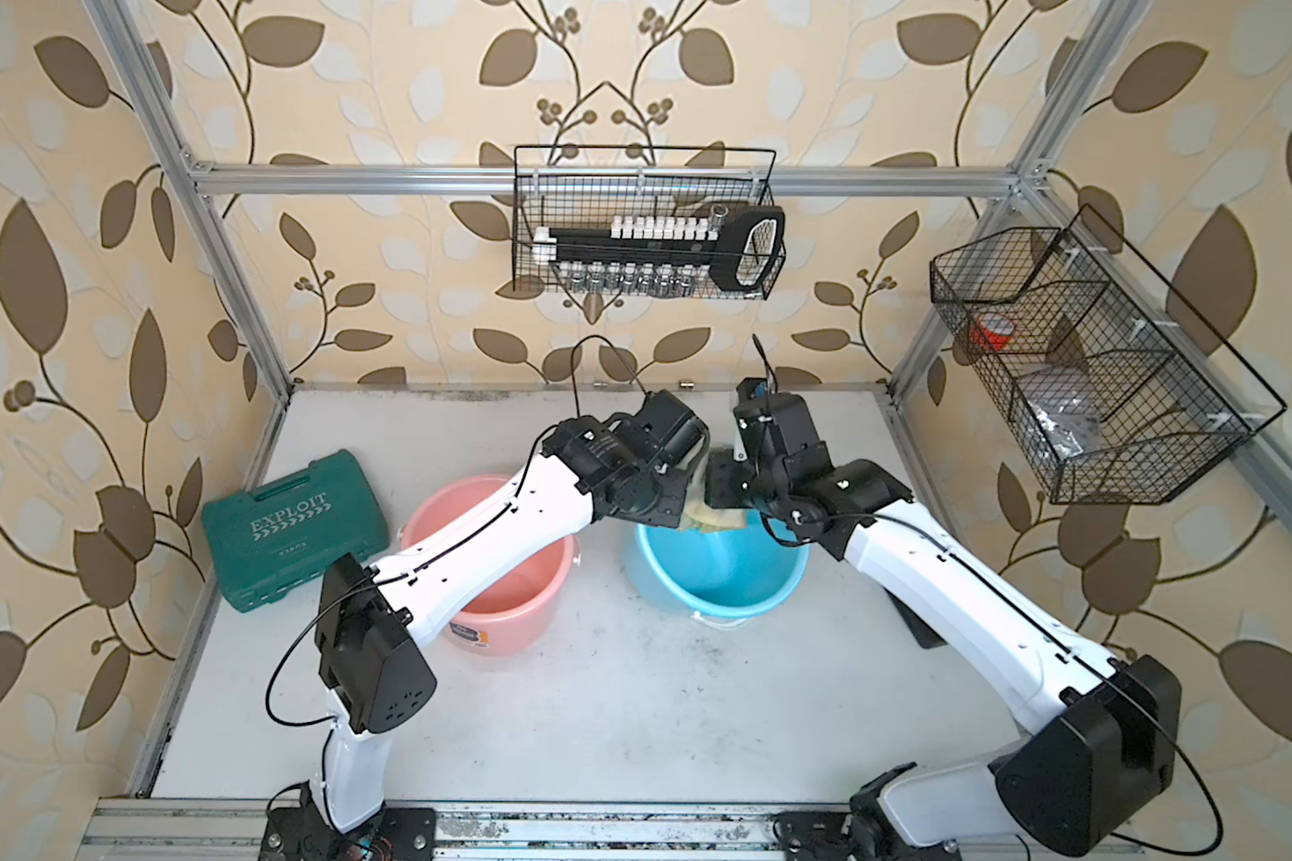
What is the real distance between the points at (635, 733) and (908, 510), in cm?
47.3
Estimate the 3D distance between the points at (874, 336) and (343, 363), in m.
0.981
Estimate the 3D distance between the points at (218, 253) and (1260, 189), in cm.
127.6
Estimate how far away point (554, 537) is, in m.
0.549
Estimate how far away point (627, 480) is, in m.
0.542
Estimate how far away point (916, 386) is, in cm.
122.3
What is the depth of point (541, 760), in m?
0.826
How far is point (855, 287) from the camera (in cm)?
109.5
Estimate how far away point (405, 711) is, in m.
0.509
